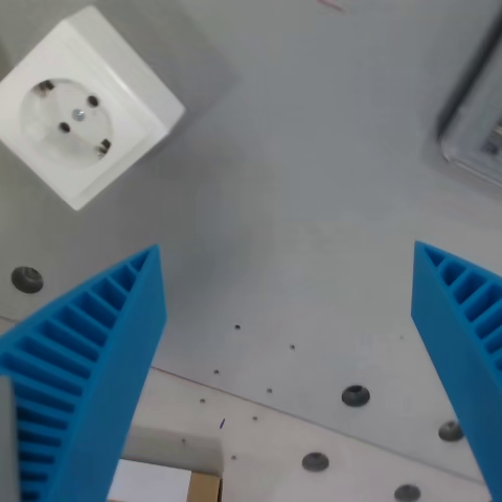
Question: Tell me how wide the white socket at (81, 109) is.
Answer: ~73 millimeters

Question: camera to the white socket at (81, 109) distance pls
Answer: ~290 millimeters

